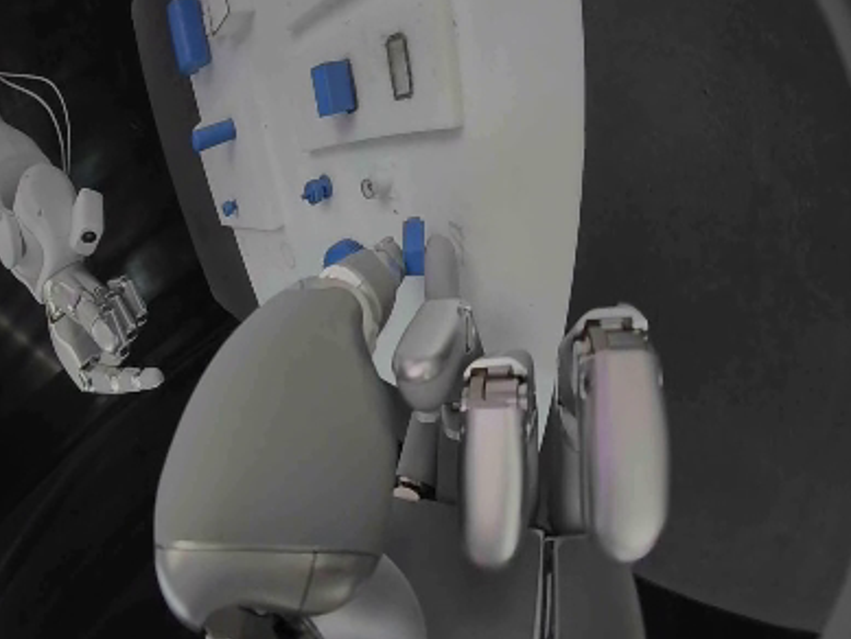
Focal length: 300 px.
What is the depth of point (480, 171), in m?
0.12
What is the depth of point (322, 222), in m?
0.22
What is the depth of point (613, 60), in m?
0.07
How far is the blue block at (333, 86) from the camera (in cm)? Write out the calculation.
True size ≈ 2.2 cm
Endpoints: (329, 61), (338, 113)
Apparent size = √((338 - 329)² + (113 - 61)²) = 53 px
Distance = focal length · true size / apparent size = 300 · 2.2 / 53 = 12.5 cm
